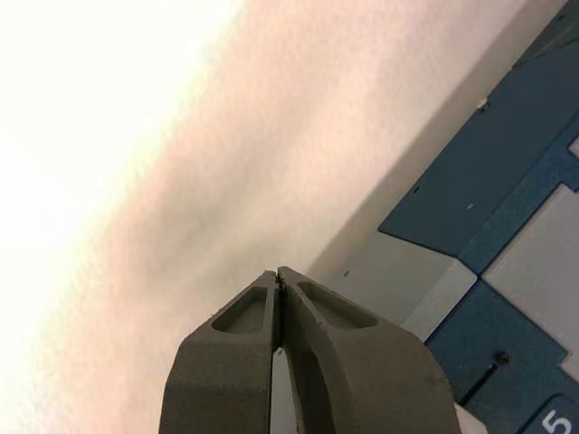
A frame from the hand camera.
Prompt: Which object has the greater depth, the spot at (x=391, y=357) or the spot at (x=44, y=30)? Answer in a sentence.
Response: Seen from the camera, of the spot at (x=391, y=357) and the spot at (x=44, y=30) the further one is the spot at (x=44, y=30).

Prompt: Let me know the depth of the spot at (x=128, y=138). Roughly is fine. Answer in a sentence.
Response: The spot at (x=128, y=138) has a depth from the camera of 178 millimeters.

Prompt: Between the spot at (x=525, y=335) and the spot at (x=80, y=271), which is nearer the lens? Answer in a sentence.
Response: In the depth comparison of the spot at (x=80, y=271) and the spot at (x=525, y=335), the closer one is the spot at (x=525, y=335).

Prompt: depth of the spot at (x=367, y=137)
Roughly is fine. Answer in a sentence.
Response: The camera's distance to the spot at (x=367, y=137) comes out to 194 millimeters.

Prompt: Say the depth of the spot at (x=75, y=327). Roughly is fine. Answer in a sentence.
Response: The spot at (x=75, y=327) has a depth from the camera of 183 millimeters.

